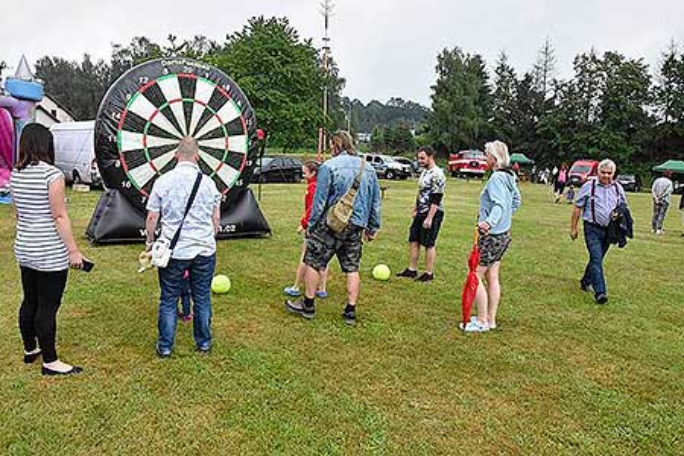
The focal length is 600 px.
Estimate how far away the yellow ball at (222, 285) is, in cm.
609.0
